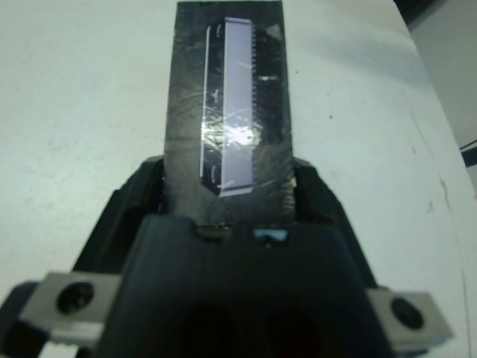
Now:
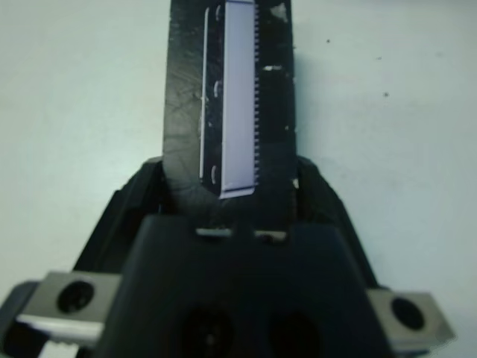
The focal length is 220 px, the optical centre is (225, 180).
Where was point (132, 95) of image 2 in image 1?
[133, 68]
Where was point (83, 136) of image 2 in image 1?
[80, 87]
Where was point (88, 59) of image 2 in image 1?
[94, 29]
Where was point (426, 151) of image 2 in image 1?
[337, 157]
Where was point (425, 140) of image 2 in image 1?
[337, 151]
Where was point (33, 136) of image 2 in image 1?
[24, 74]
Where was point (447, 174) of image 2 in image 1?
[349, 172]
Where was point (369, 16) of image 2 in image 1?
[310, 71]
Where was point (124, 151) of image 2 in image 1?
[120, 108]
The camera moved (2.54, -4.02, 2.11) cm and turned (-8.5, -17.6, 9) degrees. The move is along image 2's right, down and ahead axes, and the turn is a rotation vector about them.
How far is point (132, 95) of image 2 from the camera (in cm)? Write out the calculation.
Match in image 1: (133, 68)
Lens distortion: small
Corrected for the turn = (133, 68) rotated by (8.5, 17.6, -9) degrees = (183, 47)
Parallax in x = 183 - 132 = 51 px
Pixels from centre = 183 - 225 = -42 px
Depth = (focal length * move right - pixels from centre * move ahead) / parallax = (220 * 2.54 - (-42) * 2.11) / 51 = (558.8 - (-88.62)) / 51 = 647.42 / 51 = 12.7 cm
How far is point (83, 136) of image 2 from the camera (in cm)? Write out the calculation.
Match in image 1: (80, 87)
Lens distortion: small
Corrected for the turn = (80, 87) rotated by (8.5, 17.6, -9) degrees = (144, 81)
Parallax in x = 144 - 83 = 61 px
Pixels from centre = 144 - 225 = -81 px
Depth = (focal length * move right - pixels from centre * move ahead) / parallax = (220 * 2.54 - (-81) * 2.11) / 61 = (558.8 - (-170.91)) / 61 = 729.71 / 61 = 12.0 cm
